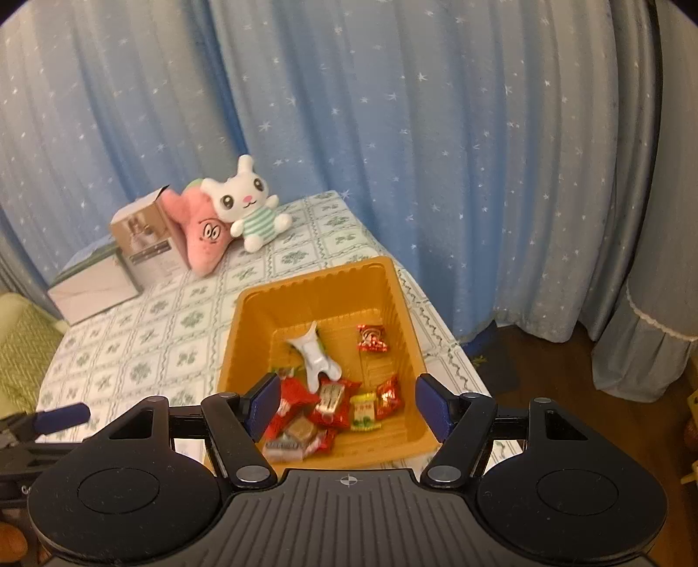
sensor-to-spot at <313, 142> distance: 0.752 meters
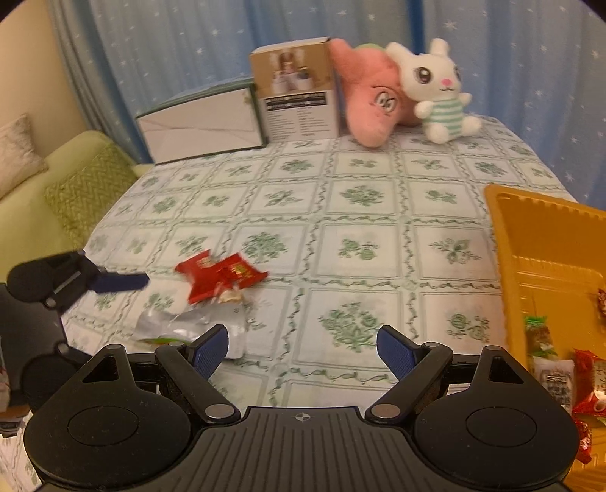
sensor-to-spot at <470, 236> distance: 0.263 meters
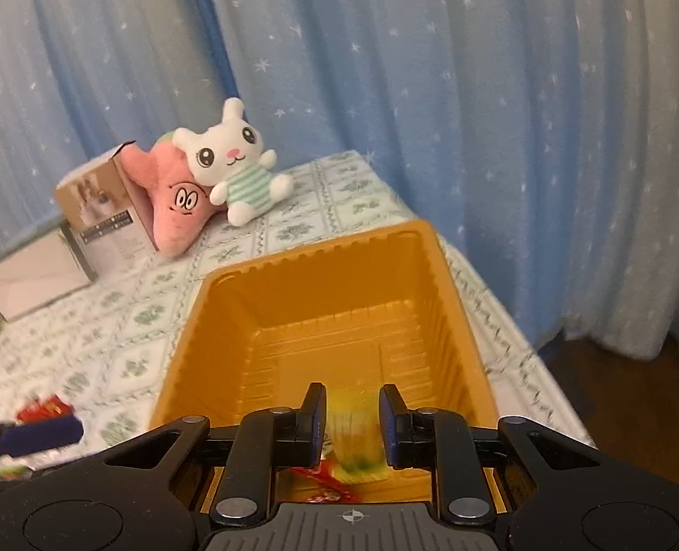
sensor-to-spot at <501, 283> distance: 0.938 meters
